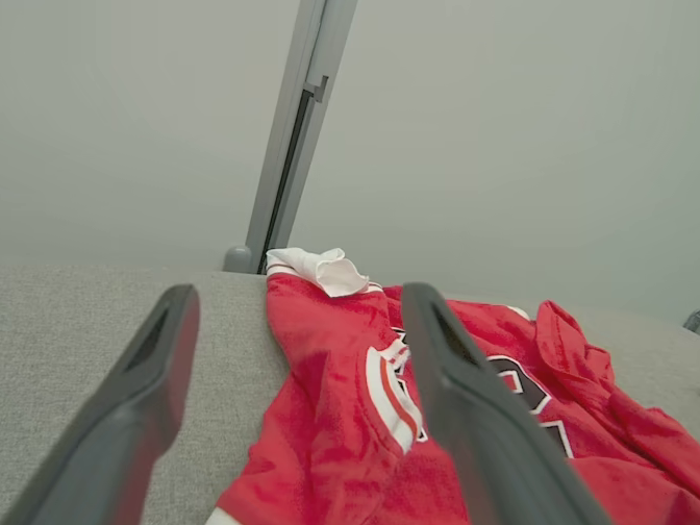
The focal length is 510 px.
**If I'm looking through this camera, how far away is point [695, 318]?**
1162 mm

**How far does the camera sit from point [218, 133]?**
662 mm

**Find the distance between point [480, 44] and point [239, 120].**
351 mm

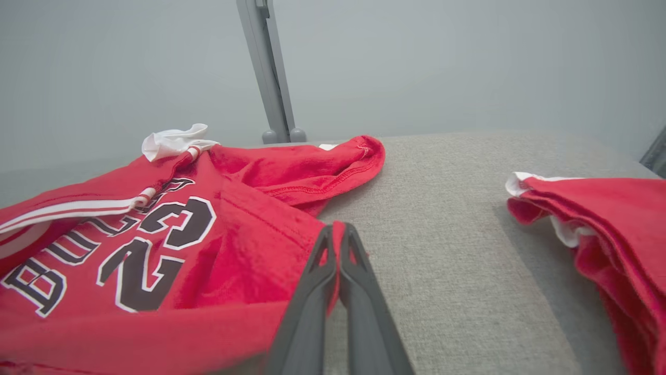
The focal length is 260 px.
**If I'm looking through this camera, how far away is point [511, 126]?**
606 mm

**How far does the camera sit from point [592, 294]?**
146 mm

**Find the distance between point [135, 88] and point [73, 273].**
579 mm

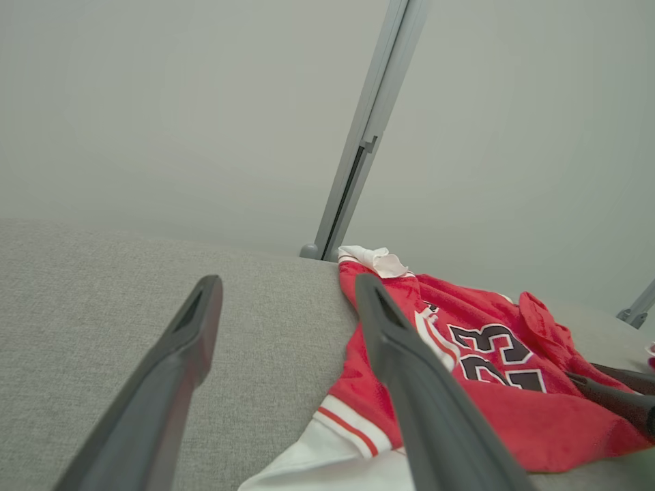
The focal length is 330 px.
**If I'm looking through this camera, how far away is point [552, 417]?**
255 mm

**How far does the camera sit from point [189, 238]?**
710 mm

**Find the distance between point [189, 238] and point [423, 151].**
534 mm

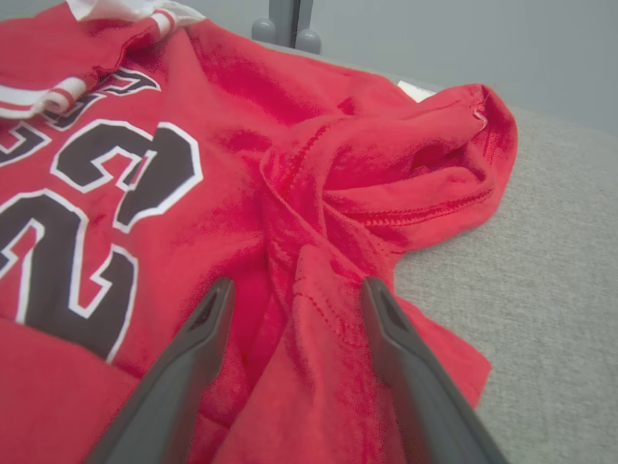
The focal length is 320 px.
**If I'm looking through this camera, how far away is point [287, 212]?**
103 mm

**How far does the camera sit from point [417, 66]?**
520 mm

**Find the distance between point [257, 158] and point [287, 212].**
37 mm

